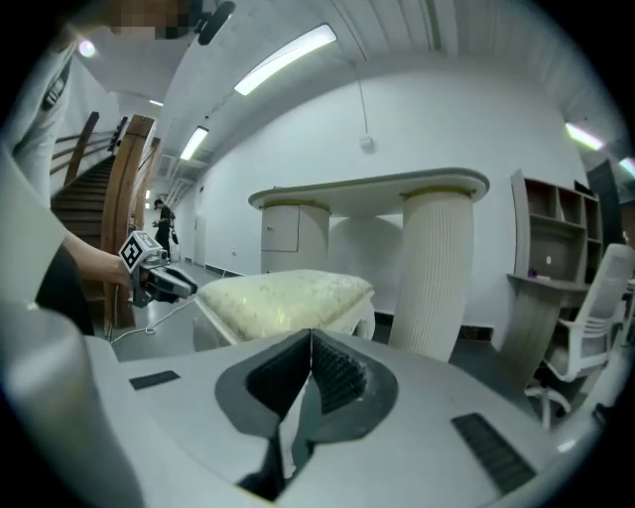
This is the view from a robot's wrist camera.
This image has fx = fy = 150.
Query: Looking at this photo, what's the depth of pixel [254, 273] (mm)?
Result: 1640 mm
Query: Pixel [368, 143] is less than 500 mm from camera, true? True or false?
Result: false
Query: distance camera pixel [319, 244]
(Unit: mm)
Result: 766 mm
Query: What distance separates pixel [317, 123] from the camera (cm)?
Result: 117.3 cm
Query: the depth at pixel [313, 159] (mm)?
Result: 1204 mm
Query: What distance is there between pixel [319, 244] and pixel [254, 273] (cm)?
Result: 116.6 cm
